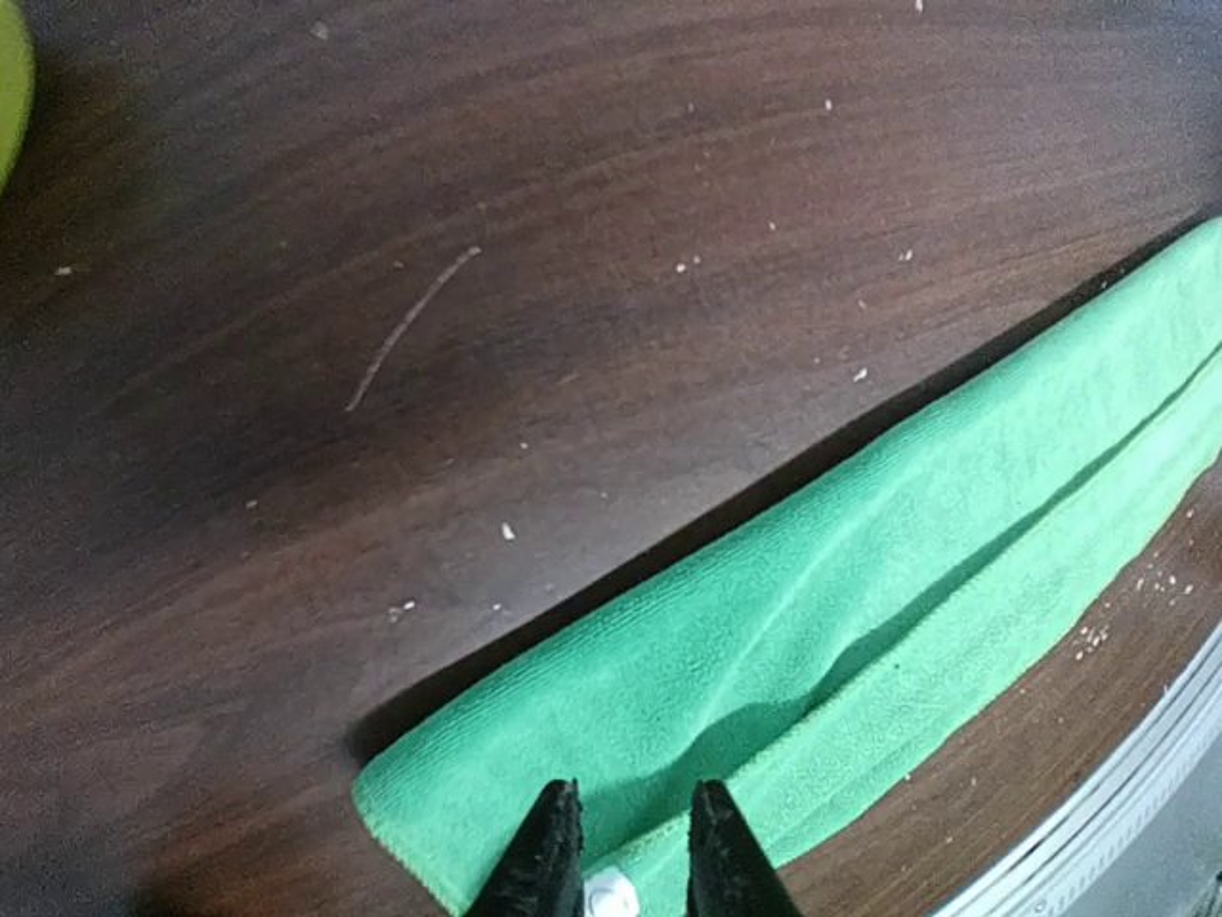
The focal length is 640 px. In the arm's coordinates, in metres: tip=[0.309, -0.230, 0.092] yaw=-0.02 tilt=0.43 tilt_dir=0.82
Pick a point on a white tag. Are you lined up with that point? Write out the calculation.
White tag: pixel (608, 889)
Going straight down, the gripper lands at: (542, 635)
Error right in the picture ≈ 0.011 m
Error up in the picture ≈ -0.070 m
Picture right, in the arm's axes = (cos(yaw), sin(yaw)) = (cos(-0.02), sin(-0.02)) = (1.000, -0.020)
Picture up, in the arm's axes = (-sin(yaw), cos(yaw)) = (0.020, 1.000)
Move = error right · picture right + error up · picture up = 0.011 · (1.000, -0.020) + (-0.070) · (0.020, 1.000) = (0.010, -0.070) m
New position = tip + move = (0.309, -0.230) + (0.010, -0.070) = (0.319, -0.300) m
Length of the move = √(0.010² + (-0.070)²) = 0.071 m
Lined up (within 0.02 m)? 0.071 ≥ 0.02, so no
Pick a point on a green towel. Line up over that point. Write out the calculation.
Green towel: pixel (808, 658)
Going straight down, the gripper lands at: (542, 635)
Error right in the picture ≈ 0.084 m
Error up in the picture ≈ -0.015 m
Picture right, in the arm's axes = (cos(yaw), sin(yaw)) = (cos(-0.02), sin(-0.02)) = (1.000, -0.020)
Picture up, in the arm's axes = (-sin(yaw), cos(yaw)) = (0.020, 1.000)
Move = error right · picture right + error up · picture up = 0.084 · (1.000, -0.020) + (-0.015) · (0.020, 1.000) = (0.084, -0.017) m
New position = tip + move = (0.309, -0.230) + (0.084, -0.017) = (0.393, -0.247) m
Length of the move = √(0.084² + (-0.017)²) = 0.086 m
Already lined up (within 0.02 m)? 0.086 ≥ 0.02, so no
